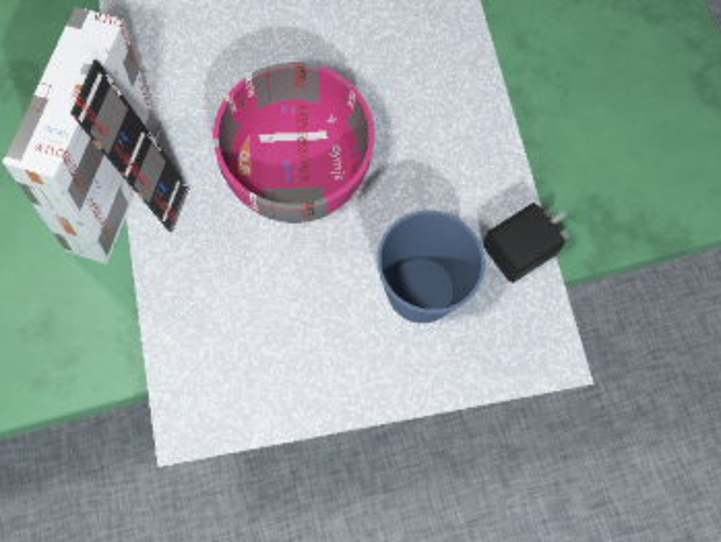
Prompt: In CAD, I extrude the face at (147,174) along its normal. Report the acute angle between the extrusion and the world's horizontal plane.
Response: 12 degrees

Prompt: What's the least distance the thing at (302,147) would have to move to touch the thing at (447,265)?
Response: 4.7 cm

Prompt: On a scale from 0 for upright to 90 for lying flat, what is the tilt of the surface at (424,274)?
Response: 90 degrees

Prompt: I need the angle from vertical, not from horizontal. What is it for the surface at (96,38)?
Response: 90 degrees

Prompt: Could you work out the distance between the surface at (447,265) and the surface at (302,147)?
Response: 16.4 cm

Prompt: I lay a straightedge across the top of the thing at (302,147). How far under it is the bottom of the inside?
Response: 6.4 cm

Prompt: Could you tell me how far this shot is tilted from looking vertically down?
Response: 17 degrees

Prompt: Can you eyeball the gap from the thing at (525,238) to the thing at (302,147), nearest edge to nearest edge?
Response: 11.1 cm

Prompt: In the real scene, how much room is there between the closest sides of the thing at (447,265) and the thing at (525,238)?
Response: 3.0 cm

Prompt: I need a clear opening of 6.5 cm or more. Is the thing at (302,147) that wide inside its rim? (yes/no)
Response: yes

